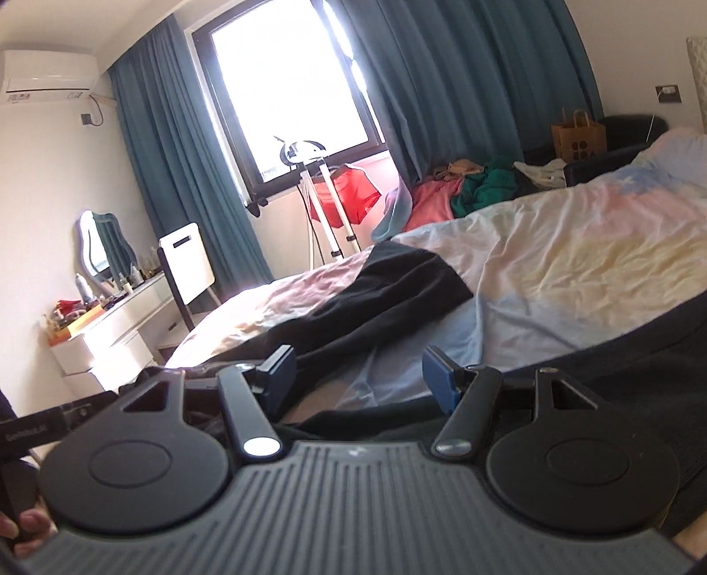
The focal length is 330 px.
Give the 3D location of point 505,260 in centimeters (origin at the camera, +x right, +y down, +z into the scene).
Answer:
(29.4, -2.7, 62.3)

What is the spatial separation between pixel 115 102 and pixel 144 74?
40.4 cm

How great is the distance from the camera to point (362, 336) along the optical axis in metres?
0.485

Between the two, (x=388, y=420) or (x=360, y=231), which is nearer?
(x=388, y=420)

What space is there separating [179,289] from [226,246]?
622 mm

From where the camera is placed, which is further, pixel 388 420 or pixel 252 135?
pixel 252 135

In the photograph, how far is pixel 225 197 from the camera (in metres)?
2.040

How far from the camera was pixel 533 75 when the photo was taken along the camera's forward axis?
1524 millimetres

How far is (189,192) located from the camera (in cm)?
209.7

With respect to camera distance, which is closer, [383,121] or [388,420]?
[388,420]

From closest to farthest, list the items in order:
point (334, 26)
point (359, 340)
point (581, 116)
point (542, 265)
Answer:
1. point (359, 340)
2. point (542, 265)
3. point (581, 116)
4. point (334, 26)

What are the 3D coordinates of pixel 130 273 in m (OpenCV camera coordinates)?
(-1.579, -0.005, 1.867)

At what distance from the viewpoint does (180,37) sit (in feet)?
5.503

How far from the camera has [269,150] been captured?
6.949 ft

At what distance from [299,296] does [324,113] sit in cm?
161.3

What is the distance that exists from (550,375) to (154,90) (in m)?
2.730

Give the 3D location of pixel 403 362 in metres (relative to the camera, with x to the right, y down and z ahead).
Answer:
(0.060, 0.125, 0.453)

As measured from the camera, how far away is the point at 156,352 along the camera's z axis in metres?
1.740

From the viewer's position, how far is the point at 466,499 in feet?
0.140

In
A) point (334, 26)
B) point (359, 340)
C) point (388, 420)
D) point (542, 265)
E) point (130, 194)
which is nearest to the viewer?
point (388, 420)

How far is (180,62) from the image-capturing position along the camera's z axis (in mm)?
1743

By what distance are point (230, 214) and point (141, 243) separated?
77.6 centimetres

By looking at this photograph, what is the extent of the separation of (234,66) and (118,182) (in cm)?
120.4
